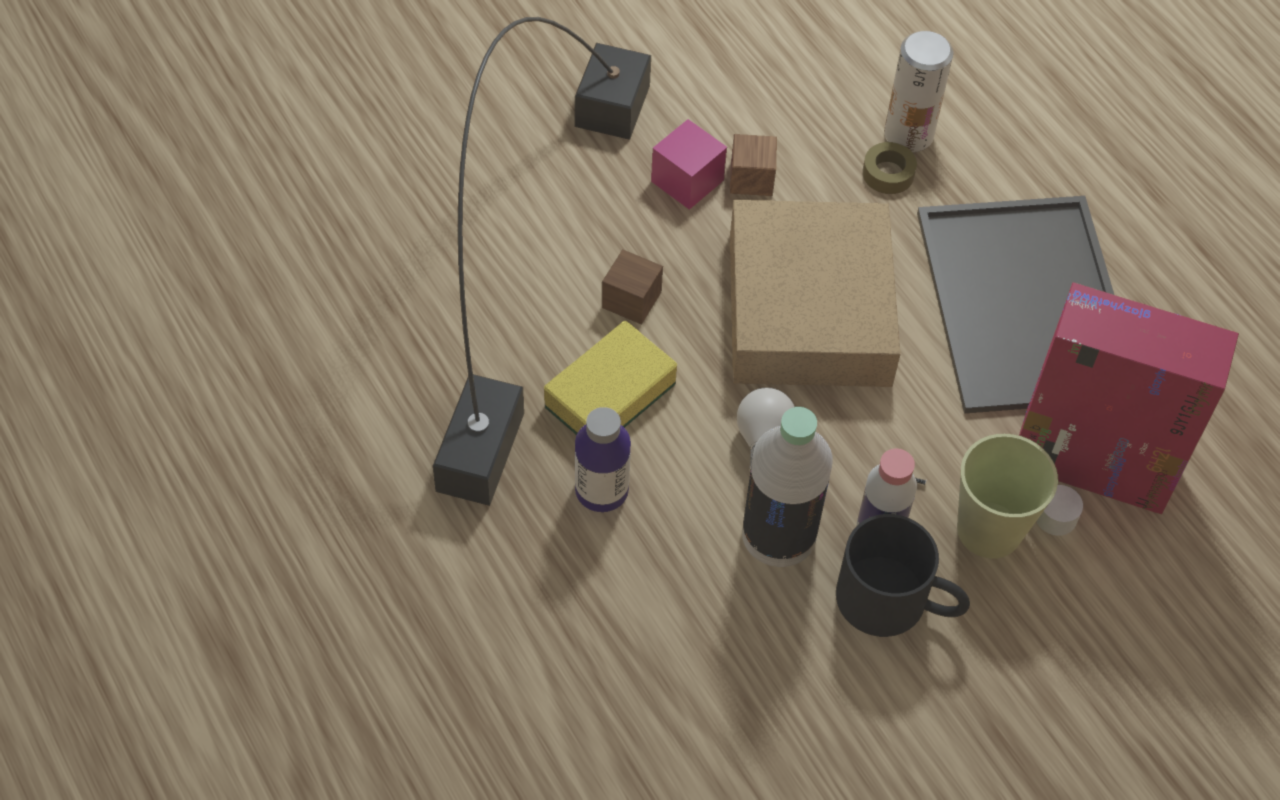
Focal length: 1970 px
Tell me the distance from the viewpoint to the surface at (x=898, y=516). Use m. Number only.
1.74

Need depth of the bottle @ (x=889, y=486) from the camera. Use m. Number only.
1.73

Range to the tray @ (x=1007, y=288)? Use m. Number only.
1.97

Give me the range from the camera to the mug @ (x=892, y=568). Use m. Number only.
1.79

